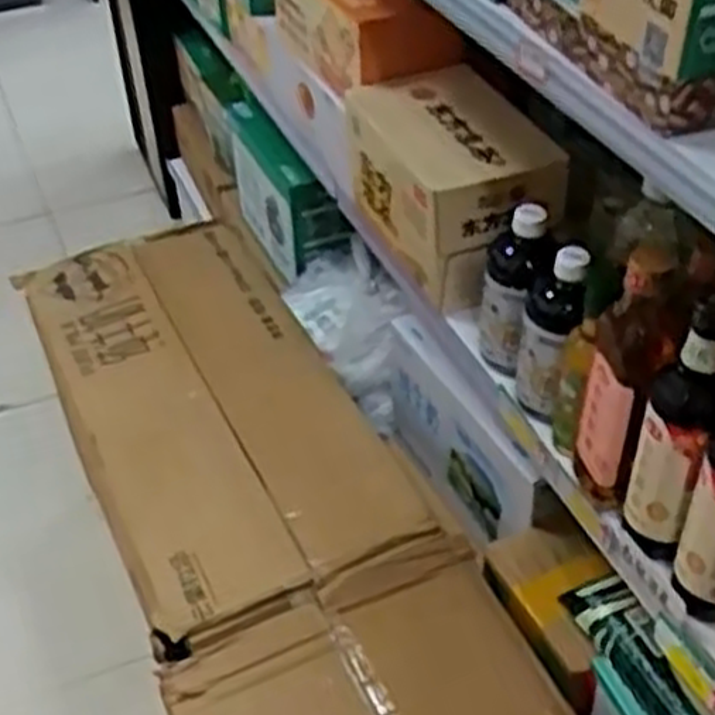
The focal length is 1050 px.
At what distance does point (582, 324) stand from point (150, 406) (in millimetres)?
637

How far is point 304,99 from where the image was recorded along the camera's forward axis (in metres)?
1.385

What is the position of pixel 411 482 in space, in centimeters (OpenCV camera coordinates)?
(6.3, 14.4, 120.2)

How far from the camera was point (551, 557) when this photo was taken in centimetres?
108.4

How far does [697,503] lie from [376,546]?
1.339ft

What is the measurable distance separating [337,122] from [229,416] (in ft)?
1.277

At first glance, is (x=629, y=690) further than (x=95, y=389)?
No

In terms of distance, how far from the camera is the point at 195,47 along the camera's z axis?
2129 millimetres

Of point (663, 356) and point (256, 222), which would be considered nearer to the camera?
point (663, 356)

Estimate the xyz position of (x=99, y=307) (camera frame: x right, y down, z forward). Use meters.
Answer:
(-0.340, -0.066, 1.417)

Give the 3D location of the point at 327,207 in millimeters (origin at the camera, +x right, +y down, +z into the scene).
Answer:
(-44, -220, 1553)

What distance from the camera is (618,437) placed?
2.768ft

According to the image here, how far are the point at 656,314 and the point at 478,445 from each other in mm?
474

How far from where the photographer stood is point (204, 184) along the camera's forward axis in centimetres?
204.4

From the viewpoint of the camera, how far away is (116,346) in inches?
53.46

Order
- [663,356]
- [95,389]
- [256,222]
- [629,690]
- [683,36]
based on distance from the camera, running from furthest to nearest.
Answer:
[256,222]
[95,389]
[629,690]
[663,356]
[683,36]

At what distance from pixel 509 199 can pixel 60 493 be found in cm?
111.9

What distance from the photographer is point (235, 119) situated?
1.757 m

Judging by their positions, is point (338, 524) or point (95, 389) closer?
point (338, 524)

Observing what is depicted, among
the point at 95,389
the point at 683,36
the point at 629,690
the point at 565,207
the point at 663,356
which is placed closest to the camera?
the point at 683,36

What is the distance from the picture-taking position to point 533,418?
0.975 m

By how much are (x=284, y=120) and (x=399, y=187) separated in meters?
0.345

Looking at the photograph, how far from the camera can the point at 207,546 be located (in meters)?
1.334
